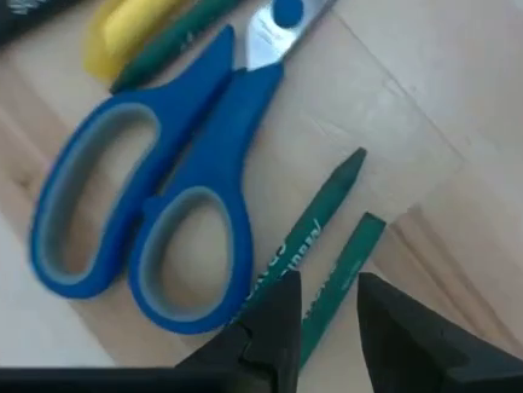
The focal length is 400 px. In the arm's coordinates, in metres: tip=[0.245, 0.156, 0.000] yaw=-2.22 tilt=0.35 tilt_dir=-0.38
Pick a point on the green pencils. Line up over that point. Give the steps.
Green pencils: pixel (344, 269)
Spot straight below the gripper: (331, 278)
Error right in the image ~ 0.004 m
Error up in the image ~ 0.003 m
Image right, in the arm's axes = (cos(yaw), sin(yaw)) = (cos(-2.22), sin(-2.22)) = (-0.605, -0.797)
Image up, in the arm's axes = (-sin(yaw), cos(yaw)) = (0.797, -0.605)
Move = error right * image right + error up * image up = 0.004 * (-0.605, -0.797) + 0.003 * (0.797, -0.605) = (0.000, -0.005) m
Target = tip + move = (0.245, 0.156) + (0.000, -0.005) = (0.245, 0.151) m
Length of the move = sqrt(0.000**2 + (-0.005)**2) = 0.005 m
Lined up before the move (within 0.02 m)? 0.005 < 0.02, so yes
